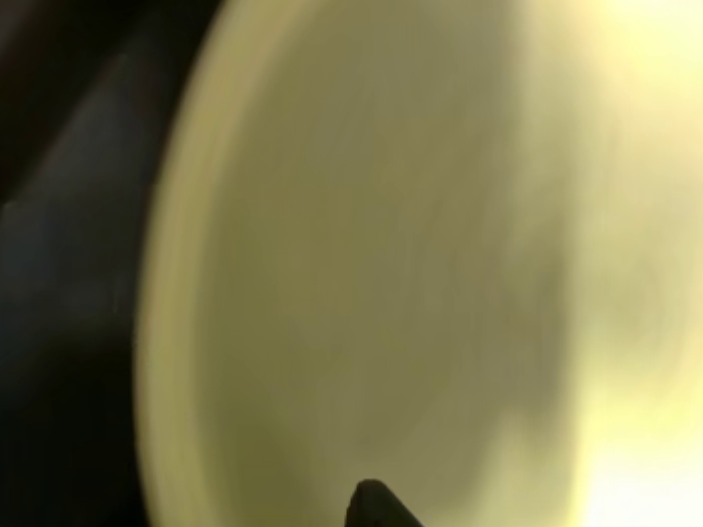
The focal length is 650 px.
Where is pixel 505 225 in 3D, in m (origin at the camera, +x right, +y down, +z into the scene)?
(0.026, -0.007, 0.120)

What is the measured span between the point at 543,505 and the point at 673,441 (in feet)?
0.12

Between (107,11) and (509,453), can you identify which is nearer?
(107,11)

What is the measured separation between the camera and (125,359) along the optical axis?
8.7cm

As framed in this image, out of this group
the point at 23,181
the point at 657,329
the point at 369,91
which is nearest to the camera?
the point at 23,181

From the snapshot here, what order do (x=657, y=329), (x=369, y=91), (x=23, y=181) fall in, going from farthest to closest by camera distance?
(x=657, y=329) → (x=369, y=91) → (x=23, y=181)

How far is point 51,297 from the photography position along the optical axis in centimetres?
8.2

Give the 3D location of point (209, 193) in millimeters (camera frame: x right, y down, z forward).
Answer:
(-20, -10, 90)

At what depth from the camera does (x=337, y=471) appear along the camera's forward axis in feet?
0.34

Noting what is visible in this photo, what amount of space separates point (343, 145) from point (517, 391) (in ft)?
0.18

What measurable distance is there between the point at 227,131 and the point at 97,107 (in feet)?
0.06

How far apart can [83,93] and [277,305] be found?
4.0cm

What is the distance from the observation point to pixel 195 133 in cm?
8.8

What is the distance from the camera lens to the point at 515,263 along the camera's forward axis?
12.1 centimetres

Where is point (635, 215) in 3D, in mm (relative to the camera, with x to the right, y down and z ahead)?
(54, -9, 135)

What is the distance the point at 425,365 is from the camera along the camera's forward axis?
11.3 centimetres

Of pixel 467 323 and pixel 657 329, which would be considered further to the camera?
pixel 657 329

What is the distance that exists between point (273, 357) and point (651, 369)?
84 mm

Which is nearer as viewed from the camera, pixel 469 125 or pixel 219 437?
pixel 219 437

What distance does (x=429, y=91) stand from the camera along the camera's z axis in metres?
0.11

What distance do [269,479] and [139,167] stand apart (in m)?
0.05

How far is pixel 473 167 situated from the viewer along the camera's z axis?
0.12 m

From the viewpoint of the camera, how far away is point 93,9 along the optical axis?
0.271 feet
